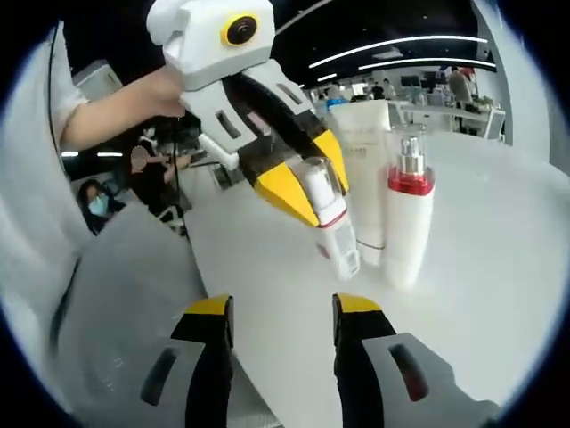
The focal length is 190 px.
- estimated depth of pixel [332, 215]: 0.127 m
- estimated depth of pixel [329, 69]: 4.275 m
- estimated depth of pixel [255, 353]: 0.158 m
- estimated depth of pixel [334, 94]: 3.871 m
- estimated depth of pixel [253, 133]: 0.113 m
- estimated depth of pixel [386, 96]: 4.035 m
